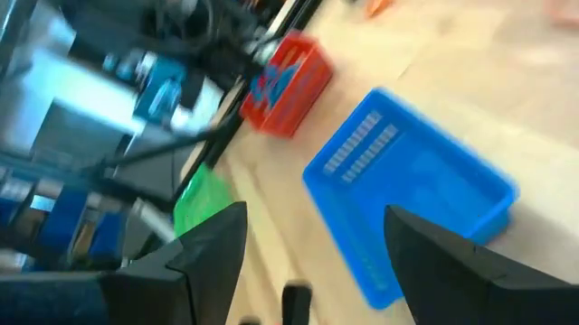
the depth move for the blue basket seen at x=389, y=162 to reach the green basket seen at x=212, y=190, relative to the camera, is farther
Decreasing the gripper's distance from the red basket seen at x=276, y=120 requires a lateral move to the left.
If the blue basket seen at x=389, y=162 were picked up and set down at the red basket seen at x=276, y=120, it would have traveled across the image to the left.
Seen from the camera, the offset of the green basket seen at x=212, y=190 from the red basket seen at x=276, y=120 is 11 cm left, 11 cm down and 7 cm forward.
